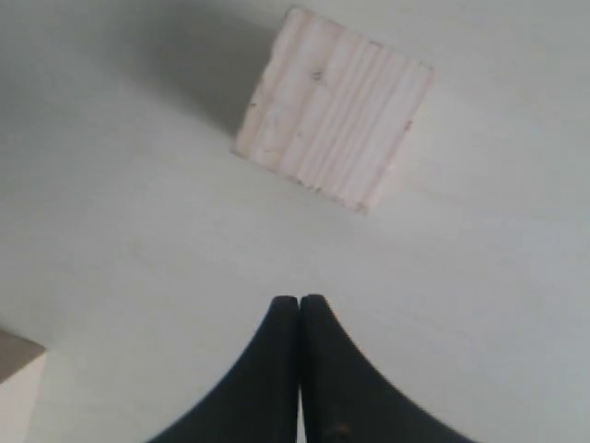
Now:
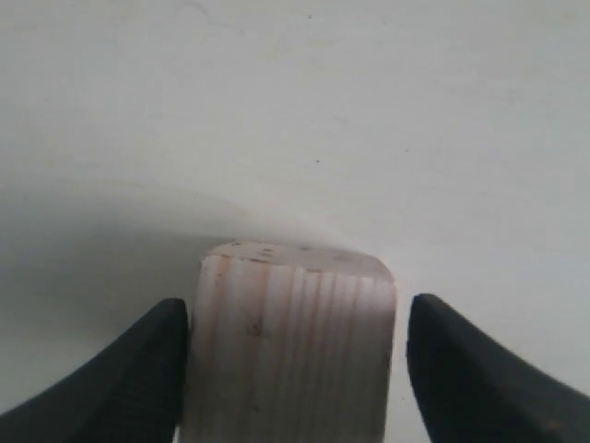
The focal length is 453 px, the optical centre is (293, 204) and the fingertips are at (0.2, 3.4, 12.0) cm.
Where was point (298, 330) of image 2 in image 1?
[350, 85]
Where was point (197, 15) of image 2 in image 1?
out of view
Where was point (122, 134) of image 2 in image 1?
out of view
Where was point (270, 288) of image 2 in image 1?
[337, 47]
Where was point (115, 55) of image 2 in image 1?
out of view
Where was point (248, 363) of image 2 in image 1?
[303, 99]
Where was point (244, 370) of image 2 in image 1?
[299, 104]
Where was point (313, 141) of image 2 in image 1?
out of view
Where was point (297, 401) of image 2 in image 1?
[331, 137]
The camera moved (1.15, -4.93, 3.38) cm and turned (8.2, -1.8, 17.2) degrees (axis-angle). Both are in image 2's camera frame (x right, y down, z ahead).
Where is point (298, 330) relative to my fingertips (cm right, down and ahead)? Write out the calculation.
In image 1: (350, 85)
Lens distortion: small
Without the rotation = (350, 85) rotated by (-8.2, 1.8, -17.2) degrees = (335, 138)
Disparity in y = 138 − 330 = -192 px
Pixels from centre = 138 − 204 = -66 px
Depth = (focal length × move down − pixels from centre × move ahead) ÷ disparity = (453 × (-4.93) − (-66) × 3.38) ÷ (-192) = (-2233.29 − (-223.08)) ÷ (-192) = -2010.21 ÷ (-192) = 10.5 cm
Right of the camera = (x − centre x) × depth ÷ focal length = (298 − 293) × 10.5 ÷ 453 = 0.1 cm
Down from the camera = (y − centre y) × depth ÷ focal length = (330 − 204) × 10.5 ÷ 453 = 2.9 cm
From the fingertips = (right, down, depth) − fingertips = (0.1, 2.9, 10.5) − (0.2, 3.4, 12.0) = (-0.1, -0.5, -1.5) cm
If I closed now, would that point be between the fingertips? yes
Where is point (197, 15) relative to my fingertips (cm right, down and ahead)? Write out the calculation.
In image 1: out of view, so can't triangulate
Depth by eye ≈ 15.8 cm
Right of the camera = (x − centre x) × depth ÷ focal length = (197 − 293) × 15.8 ÷ 453 = -3.3 cm
Down from the camera = (y − centre y) × depth ÷ focal length = (15 − 204) × 15.8 ÷ 453 = -6.6 cm
From the fingertips = (right, down, depth) − fingertips = (-3.3, -6.6, 15.8) − (0.2, 3.4, 12.0) = (-3.5, -10.0, 3.8) cm
If I closed now, would that point be between the fingertips? no
